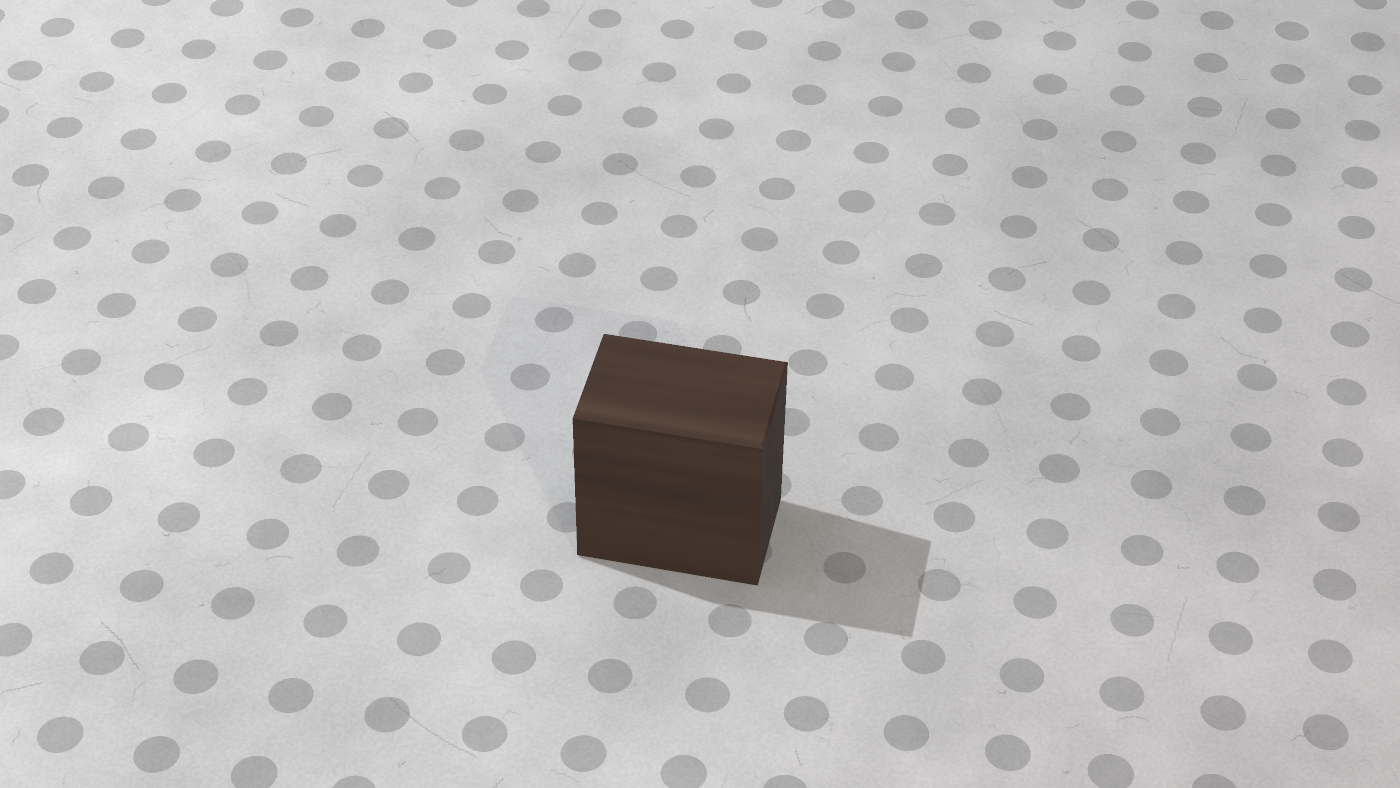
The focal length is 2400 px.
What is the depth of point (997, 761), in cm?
50.6
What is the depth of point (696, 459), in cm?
51.7
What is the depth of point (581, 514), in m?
0.537
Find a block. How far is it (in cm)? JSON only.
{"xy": [679, 458], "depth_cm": 51.8}
